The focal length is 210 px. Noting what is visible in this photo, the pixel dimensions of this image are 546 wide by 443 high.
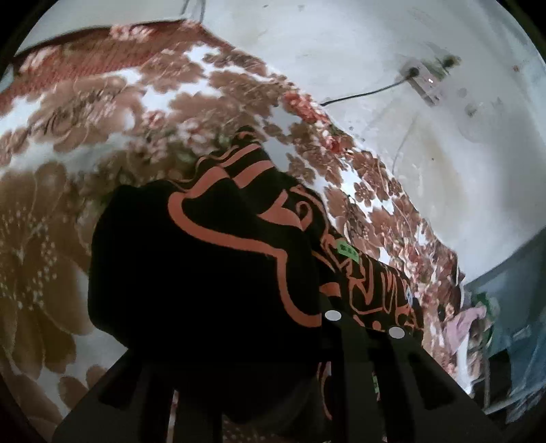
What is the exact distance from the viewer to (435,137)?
1.945 feet

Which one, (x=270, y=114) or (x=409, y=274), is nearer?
(x=270, y=114)

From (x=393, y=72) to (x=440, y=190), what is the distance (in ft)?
1.742

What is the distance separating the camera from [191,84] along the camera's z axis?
14.30 inches

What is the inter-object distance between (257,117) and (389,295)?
46.5 centimetres

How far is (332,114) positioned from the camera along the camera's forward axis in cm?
69.4

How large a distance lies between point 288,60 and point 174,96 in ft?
1.716

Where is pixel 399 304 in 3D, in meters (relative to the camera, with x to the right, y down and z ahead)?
(0.206, 0.134, 0.292)

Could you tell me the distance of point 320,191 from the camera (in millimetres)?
458

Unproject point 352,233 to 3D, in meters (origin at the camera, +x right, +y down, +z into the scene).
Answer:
(0.175, 0.020, 0.466)

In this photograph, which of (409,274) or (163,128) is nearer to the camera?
(163,128)

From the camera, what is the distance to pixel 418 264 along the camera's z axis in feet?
2.212

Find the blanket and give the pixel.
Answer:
[41, 211]

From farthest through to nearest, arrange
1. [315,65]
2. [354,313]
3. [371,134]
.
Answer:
[371,134]
[315,65]
[354,313]

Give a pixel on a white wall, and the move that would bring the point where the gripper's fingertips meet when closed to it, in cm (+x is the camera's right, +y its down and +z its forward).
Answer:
(392, 112), offset (43.1, -45.2, 48.0)

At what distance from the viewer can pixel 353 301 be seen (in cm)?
24.2

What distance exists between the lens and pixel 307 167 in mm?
483

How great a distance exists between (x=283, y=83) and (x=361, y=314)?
722 mm

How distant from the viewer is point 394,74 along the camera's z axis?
51.6 centimetres
